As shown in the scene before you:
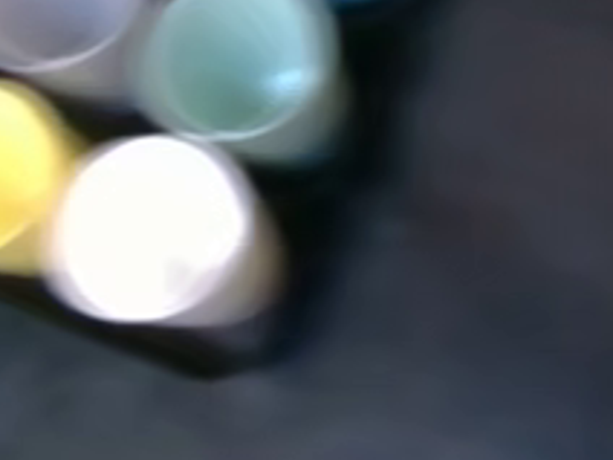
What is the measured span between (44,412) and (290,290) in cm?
12.7

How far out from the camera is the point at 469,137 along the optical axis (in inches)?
17.48

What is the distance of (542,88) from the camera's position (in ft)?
1.439

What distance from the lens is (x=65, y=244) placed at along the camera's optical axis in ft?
1.294

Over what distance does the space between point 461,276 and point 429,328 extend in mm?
28

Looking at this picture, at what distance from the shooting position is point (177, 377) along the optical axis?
0.462 meters

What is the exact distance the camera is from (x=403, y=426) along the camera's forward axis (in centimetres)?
42.4

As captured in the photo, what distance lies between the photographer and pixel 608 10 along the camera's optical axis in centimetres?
43.8

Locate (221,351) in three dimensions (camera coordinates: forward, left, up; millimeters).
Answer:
(449, 35, -55)

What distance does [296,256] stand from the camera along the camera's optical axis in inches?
17.99

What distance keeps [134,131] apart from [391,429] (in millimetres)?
177

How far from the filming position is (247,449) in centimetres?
44.4

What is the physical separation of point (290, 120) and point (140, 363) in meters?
0.152

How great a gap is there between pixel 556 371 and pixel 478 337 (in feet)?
0.126

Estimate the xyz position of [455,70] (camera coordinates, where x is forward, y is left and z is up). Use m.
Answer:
(0.454, -0.072, 0.077)

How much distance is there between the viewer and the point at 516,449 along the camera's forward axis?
15.99 inches

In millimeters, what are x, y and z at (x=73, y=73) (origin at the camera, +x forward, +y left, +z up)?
(416, 91, 64)
